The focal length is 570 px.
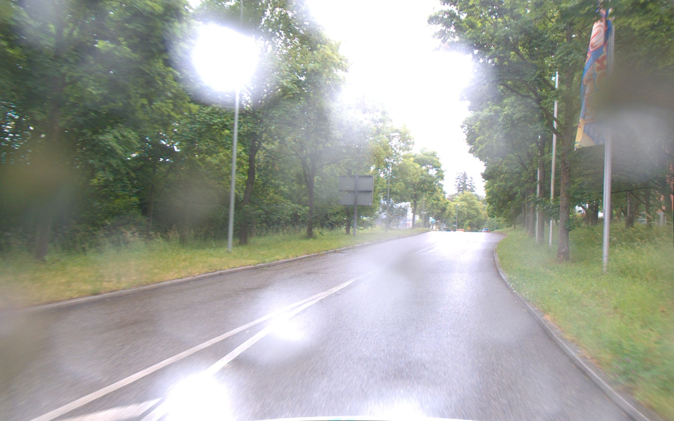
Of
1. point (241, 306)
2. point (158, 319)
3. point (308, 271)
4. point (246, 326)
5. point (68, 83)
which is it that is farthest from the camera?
point (308, 271)

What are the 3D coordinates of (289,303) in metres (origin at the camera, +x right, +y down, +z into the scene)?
(-0.90, 1.56, 9.66)

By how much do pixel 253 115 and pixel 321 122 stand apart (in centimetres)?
290

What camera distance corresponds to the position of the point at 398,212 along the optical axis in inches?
2522

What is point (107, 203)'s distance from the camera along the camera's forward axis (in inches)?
1131

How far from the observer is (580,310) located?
7984 millimetres

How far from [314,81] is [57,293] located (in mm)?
14291

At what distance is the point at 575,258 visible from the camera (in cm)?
1627

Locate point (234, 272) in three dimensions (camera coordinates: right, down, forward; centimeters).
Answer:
(-288, 166, 1512)

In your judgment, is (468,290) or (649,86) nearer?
(468,290)

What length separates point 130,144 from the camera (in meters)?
21.1

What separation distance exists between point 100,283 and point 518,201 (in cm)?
6066

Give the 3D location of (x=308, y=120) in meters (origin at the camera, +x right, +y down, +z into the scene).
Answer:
(-1.63, -3.92, 26.90)

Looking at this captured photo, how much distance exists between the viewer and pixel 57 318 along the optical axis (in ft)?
28.3

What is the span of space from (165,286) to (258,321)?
4574 mm

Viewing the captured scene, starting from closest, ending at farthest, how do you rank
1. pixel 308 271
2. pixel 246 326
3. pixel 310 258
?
pixel 246 326 → pixel 308 271 → pixel 310 258

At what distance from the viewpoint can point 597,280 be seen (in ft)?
34.4

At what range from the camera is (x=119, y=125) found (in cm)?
1356

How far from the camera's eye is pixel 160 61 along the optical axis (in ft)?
42.8

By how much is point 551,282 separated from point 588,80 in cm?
442

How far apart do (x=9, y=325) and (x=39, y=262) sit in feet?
18.3

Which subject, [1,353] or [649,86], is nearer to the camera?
[1,353]

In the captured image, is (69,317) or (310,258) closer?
(69,317)
